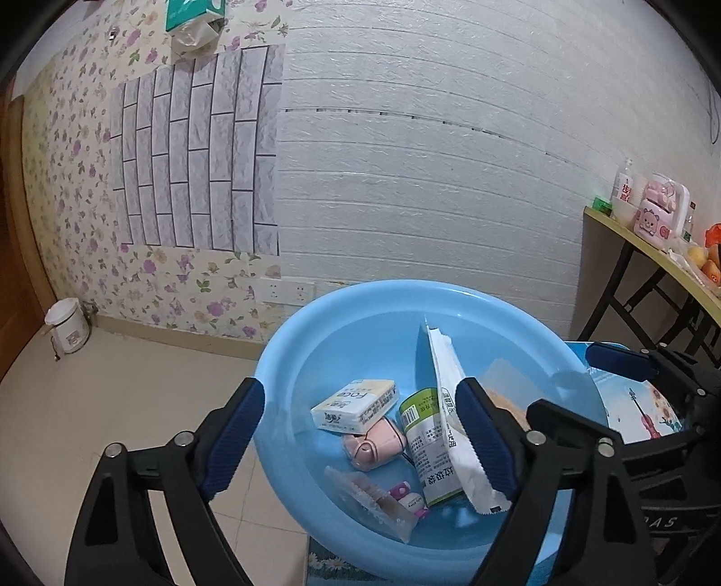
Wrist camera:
Input: Need the farther of pixel (519,148) and pixel (440,499) from the camera. Reply in plain English.
Output: Pixel (519,148) is deeper.
Input: What is the depth value of pixel (400,100)? Reply in plain English.
Output: That's 51.2 centimeters.
Input: Can you tell how far pixel (162,225) is from the camera? Reply in plain English.
Output: It's 70.3 centimeters away.
Input: Estimate the camera's range to pixel (377,326). Reply in plain English.
Output: Looks like 26.2 centimeters.
Input: i need the depth for pixel (389,264)
Reply in plain English.
Output: Estimated at 76.6 centimeters.
Input: What's the camera's distance to pixel (335,183)? Reply in plain English.
Output: It's about 64.2 centimeters away.
